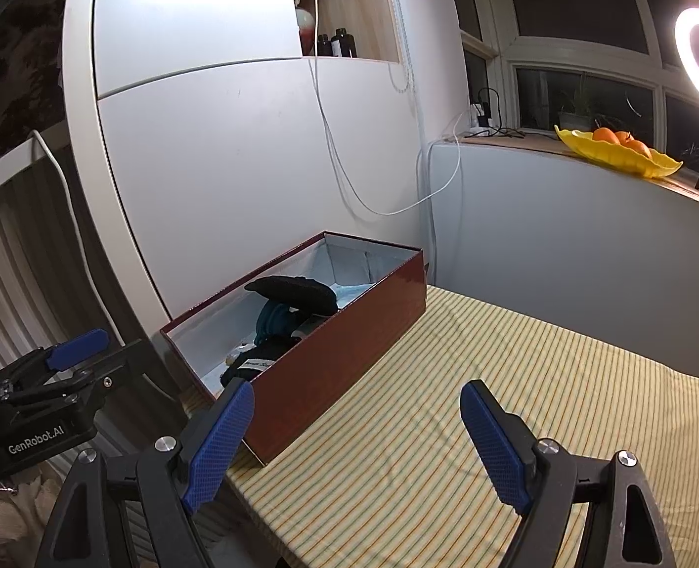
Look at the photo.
Q: From the camera, how far is the spot at (432, 486) in centimeters?
A: Around 22 centimeters.
Q: What's the length of the vector from the spot at (154, 195) to the spot at (432, 486) in centimeters?
A: About 42 centimeters apart.
Q: The spot at (186, 389) vs the spot at (346, 403): is the first one farther from the camera? (Y/N)
A: Y.
Q: How far would I have to move to get from the spot at (186, 389) to the spot at (346, 403) in a straight line in centimeters?
A: Just about 24 centimeters.
Q: depth from camera for the spot at (209, 301)
Report lengths in centimeters.
A: It's about 37 centimeters away.
Q: What's the distance from my viewpoint to the spot at (154, 195) in centimeters?
A: 30 centimeters or so.
Q: How far is the spot at (556, 358) from me, looking through this camera in centimeters?
A: Roughly 30 centimeters from the viewpoint.
